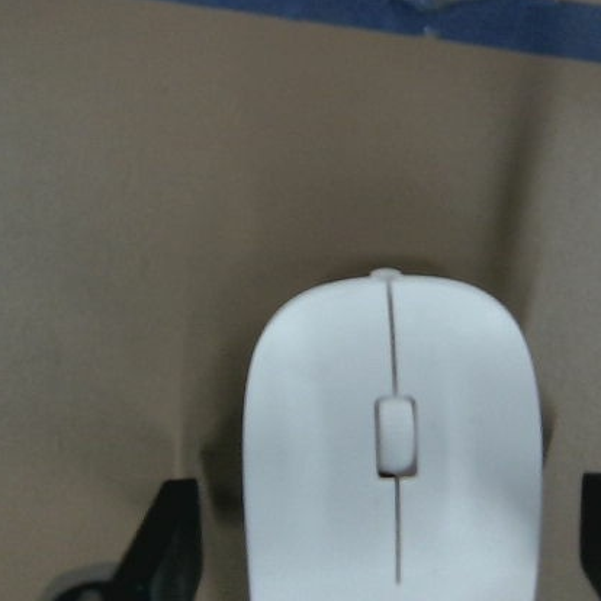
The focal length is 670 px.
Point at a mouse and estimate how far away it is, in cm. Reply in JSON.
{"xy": [394, 459], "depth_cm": 12.5}
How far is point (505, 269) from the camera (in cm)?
13.6
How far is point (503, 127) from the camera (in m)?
0.127
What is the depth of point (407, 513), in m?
0.127
